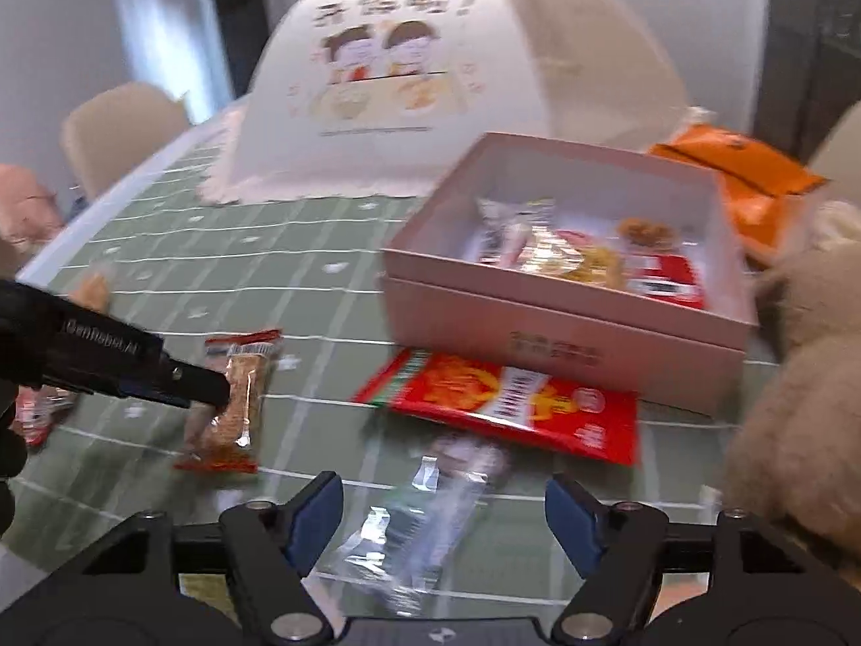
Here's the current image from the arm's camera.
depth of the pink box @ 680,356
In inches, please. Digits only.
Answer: 8.9
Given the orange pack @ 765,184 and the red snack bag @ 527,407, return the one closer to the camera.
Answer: red snack bag
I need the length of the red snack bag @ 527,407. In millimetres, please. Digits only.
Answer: 141
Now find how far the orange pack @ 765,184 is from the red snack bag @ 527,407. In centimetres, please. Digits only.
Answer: 27.9
